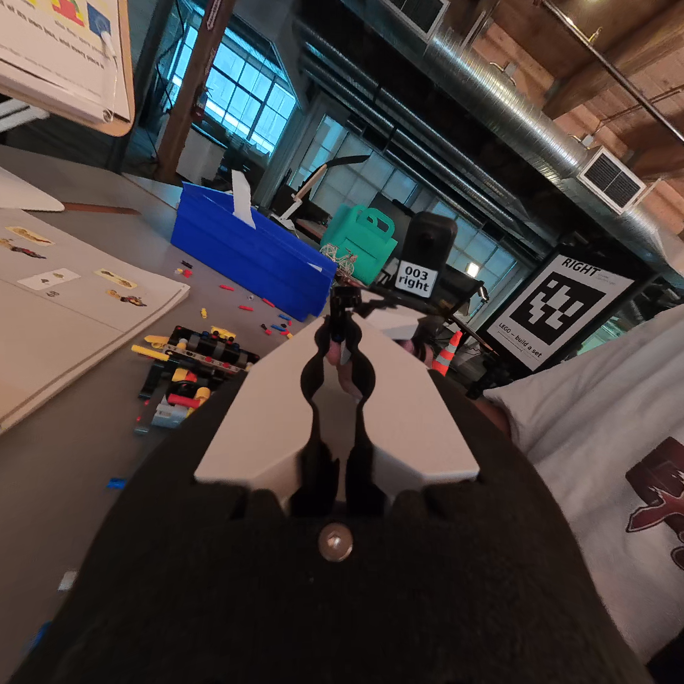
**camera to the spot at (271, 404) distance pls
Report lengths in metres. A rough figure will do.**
0.08 metres

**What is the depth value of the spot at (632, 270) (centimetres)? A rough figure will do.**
59 centimetres

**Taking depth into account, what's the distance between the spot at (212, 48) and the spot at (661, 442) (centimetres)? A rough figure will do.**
503 centimetres

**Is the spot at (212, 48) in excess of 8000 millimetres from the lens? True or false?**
false

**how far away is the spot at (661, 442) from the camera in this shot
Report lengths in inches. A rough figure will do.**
10 inches

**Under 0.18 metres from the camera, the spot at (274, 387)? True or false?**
true

